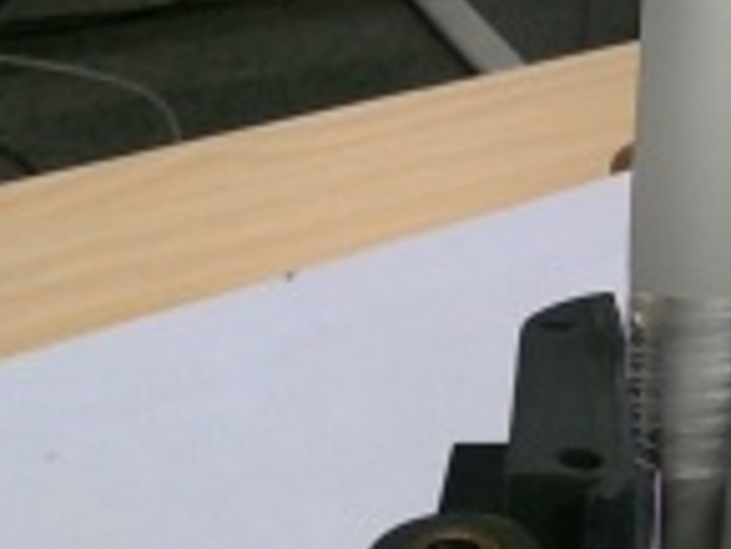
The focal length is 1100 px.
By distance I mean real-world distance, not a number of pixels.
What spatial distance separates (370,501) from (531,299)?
0.253 ft

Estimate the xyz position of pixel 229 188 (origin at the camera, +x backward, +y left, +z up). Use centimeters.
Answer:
(-36.1, 4.0, 2.6)

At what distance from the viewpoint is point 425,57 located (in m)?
1.71

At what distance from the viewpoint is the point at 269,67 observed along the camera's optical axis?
1680 millimetres

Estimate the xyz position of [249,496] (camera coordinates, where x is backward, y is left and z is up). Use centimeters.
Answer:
(-24.1, 2.4, -4.8)

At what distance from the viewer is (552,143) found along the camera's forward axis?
381mm

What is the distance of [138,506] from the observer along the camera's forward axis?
0.24 metres

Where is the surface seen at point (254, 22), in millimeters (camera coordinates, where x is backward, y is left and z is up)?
(-1779, 155, 378)

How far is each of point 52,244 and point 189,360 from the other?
8.6cm

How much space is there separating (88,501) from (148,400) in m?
0.03

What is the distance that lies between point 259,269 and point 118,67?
1.41 m

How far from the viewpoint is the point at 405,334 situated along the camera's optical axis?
27.8cm

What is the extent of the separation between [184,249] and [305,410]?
0.10 m

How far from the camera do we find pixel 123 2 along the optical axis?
182.2 cm

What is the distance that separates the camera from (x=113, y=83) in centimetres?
164.9

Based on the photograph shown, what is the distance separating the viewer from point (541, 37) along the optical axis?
5.747 ft

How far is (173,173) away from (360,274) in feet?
0.31

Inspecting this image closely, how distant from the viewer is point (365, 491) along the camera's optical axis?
0.24m
